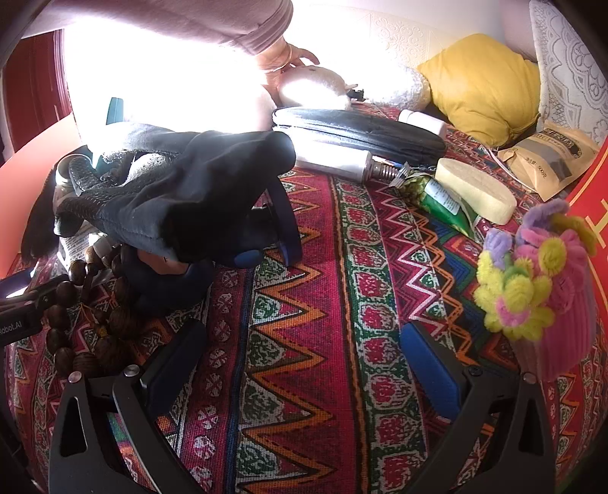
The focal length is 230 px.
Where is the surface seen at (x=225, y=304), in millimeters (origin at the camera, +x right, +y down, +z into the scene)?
(-36, 25, 107)

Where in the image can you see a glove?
(182, 198)

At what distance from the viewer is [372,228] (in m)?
0.15

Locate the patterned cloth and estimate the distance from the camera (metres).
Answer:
(304, 304), 0.110 metres

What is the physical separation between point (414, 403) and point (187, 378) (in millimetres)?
96

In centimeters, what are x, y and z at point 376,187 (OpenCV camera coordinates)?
(6.7, -5.8, 19.6)

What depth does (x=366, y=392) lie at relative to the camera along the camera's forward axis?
3.13 inches

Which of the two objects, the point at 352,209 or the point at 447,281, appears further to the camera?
the point at 352,209

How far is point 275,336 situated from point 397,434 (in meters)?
0.07

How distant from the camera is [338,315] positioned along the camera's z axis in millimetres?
106

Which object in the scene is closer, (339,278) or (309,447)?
(309,447)

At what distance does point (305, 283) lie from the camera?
0.390 feet

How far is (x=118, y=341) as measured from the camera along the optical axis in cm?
8.2

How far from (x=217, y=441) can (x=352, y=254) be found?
0.392 feet

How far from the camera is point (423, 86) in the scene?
17.67 inches

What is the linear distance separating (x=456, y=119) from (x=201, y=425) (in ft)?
2.21

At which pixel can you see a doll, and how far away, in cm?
(163, 281), 9.1 cm

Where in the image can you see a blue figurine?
(243, 239)

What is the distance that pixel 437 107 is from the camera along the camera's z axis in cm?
46.5

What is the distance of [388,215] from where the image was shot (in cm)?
16.5

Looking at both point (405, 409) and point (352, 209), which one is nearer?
point (405, 409)
